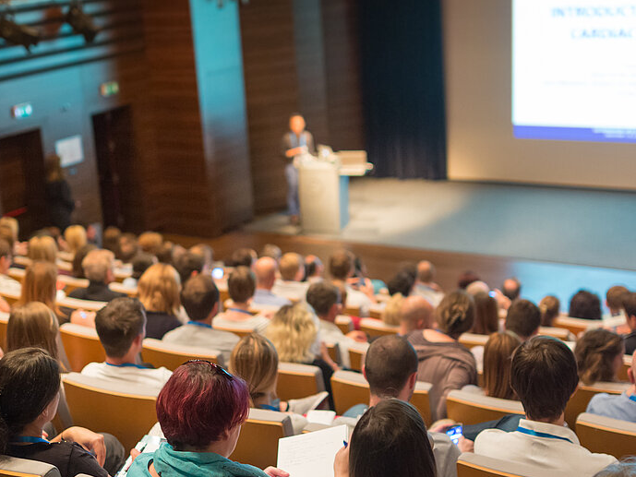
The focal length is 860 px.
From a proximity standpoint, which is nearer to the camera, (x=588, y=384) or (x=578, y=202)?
(x=588, y=384)

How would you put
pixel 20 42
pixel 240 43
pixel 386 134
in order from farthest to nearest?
1. pixel 386 134
2. pixel 240 43
3. pixel 20 42

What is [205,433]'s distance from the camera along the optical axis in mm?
2270

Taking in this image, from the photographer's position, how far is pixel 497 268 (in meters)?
9.36

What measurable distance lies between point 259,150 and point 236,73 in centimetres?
132

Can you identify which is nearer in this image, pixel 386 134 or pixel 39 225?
pixel 39 225

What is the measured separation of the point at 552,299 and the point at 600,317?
29.5 inches

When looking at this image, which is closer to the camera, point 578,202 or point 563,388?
point 563,388

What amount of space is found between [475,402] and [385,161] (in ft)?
34.2

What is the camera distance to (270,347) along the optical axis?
3.40 meters

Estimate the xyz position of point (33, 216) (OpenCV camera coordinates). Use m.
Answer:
(-3.42, -0.27, 10.21)

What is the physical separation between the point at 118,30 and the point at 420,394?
8163 millimetres

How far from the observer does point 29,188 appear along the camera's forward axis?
33.2ft

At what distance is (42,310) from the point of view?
3.72 m

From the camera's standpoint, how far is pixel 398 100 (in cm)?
1337

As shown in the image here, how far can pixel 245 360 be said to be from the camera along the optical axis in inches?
133

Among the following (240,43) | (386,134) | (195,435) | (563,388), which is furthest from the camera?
(386,134)

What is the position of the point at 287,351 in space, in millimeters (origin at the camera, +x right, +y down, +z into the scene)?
(-153, 569, 4284)

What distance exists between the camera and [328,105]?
13339 millimetres

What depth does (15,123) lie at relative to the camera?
30.9 feet

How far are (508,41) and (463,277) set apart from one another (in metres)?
6.02

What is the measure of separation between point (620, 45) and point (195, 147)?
553 centimetres

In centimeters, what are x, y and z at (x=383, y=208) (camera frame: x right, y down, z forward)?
(91, -42, 1195)
